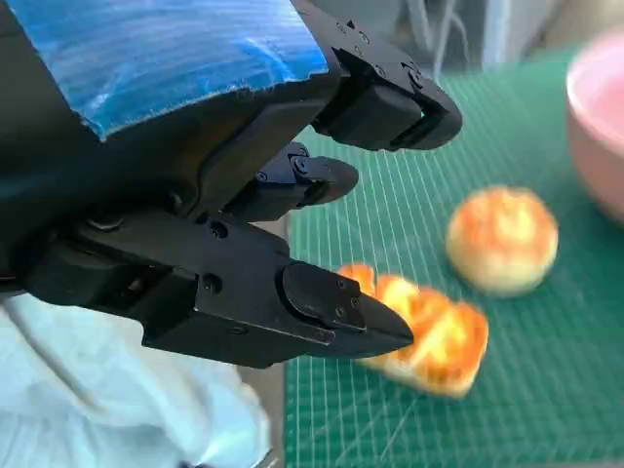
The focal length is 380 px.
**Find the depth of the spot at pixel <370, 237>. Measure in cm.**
34.4 cm

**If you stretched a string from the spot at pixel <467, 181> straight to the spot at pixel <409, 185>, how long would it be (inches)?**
2.1 in

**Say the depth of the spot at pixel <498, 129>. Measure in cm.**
39.5 cm

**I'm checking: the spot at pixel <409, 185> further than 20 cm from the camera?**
yes

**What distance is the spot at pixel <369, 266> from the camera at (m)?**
0.324 m

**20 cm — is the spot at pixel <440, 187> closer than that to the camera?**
no

